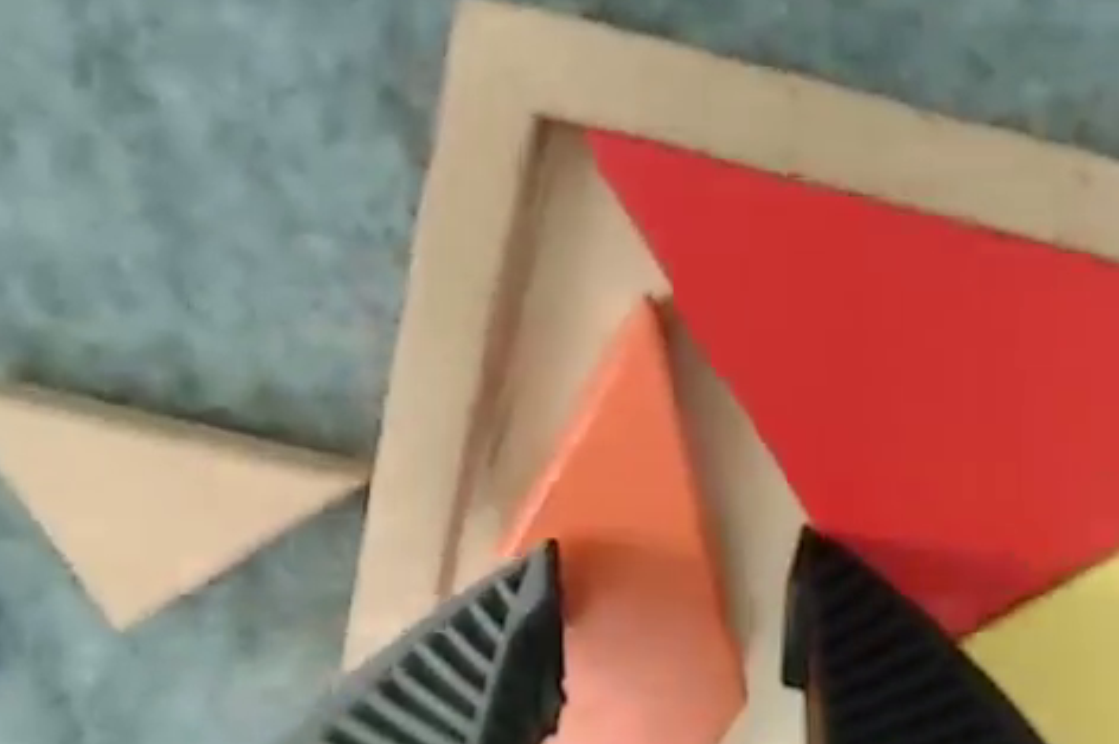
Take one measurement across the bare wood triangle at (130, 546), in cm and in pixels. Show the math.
Actual size ≈ 2.6 cm
Edges: (113, 623), (160, 415)
Apparent size = √((160 − 113)² + (623 − 415)²) = 213 px
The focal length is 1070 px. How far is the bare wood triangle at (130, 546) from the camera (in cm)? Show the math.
Depth = focal length × actual size / apparent size = 1070 × 2.6 / 213 = 13.1 cm
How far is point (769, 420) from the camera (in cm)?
12.5
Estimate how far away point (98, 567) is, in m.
0.127
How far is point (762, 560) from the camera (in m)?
0.133
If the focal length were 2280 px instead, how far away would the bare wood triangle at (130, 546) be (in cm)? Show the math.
Depth = focal length × actual size / apparent size = 2280 × 2.6 / 213 = 27.8 cm
